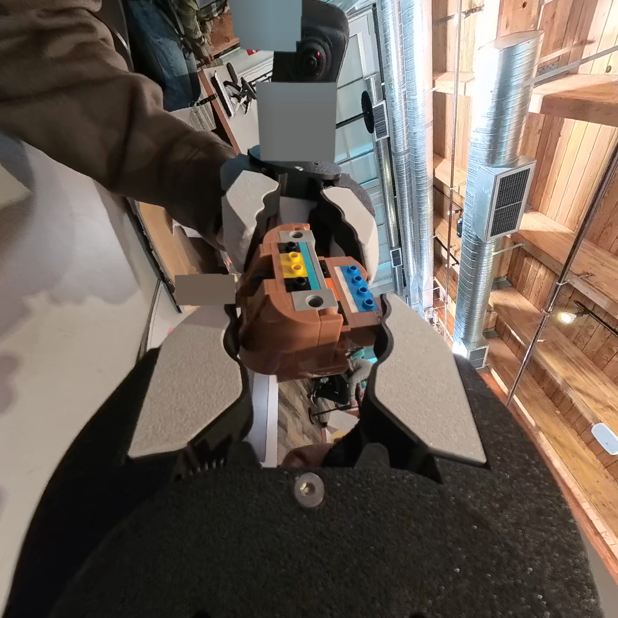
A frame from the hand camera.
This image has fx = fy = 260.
**Depth of the surface at (x=228, y=492) from the viewer, in mm? Roughly is fine. Leave out the unit.**
49

**Tell me the distance from the camera to the blue plate at (x=359, y=284). [mm] Roughly is fine. Leave out the unit.**
121

**What's the depth of the model at (x=294, y=334) in this frame, in mm? Roughly is fine. Leave out the unit.**
96

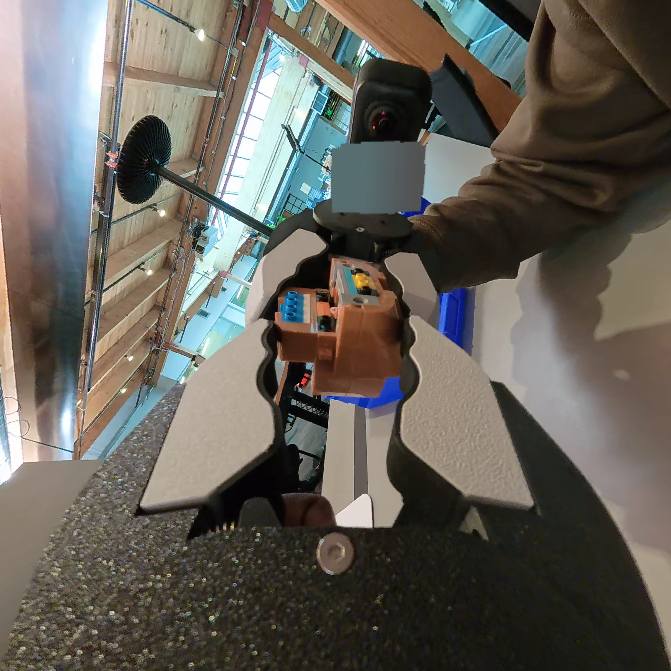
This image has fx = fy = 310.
**Depth of the brown lego model at (x=349, y=345) from the viewer, in mm? Roughly is fine. Leave out the unit.**
128

**Tell me the distance from the camera to the white table at (x=587, y=353). [mm] Roughly is fine. Leave out the unit.**
307

**What's the depth of the blue studded plate at (x=289, y=305) in this frame, in mm? Roughly is fine. Leave out the unit.**
147

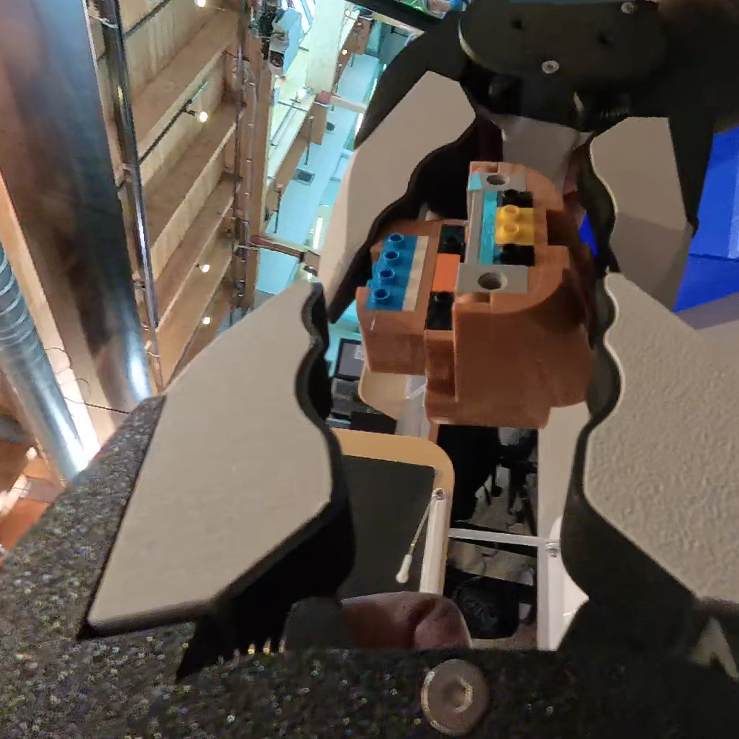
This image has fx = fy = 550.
**Depth of the blue bin at (x=736, y=217) from the viewer, in mm? Roughly is fine. Leave out the unit.**
366

**Tell me the distance from the camera to the brown lego model at (x=501, y=345). [mm] Roughly is fine. Leave out the unit.**
125

**What's the depth of the surface at (x=142, y=578) in this frame, in mm? Roughly is fine. Leave out the unit.**
71

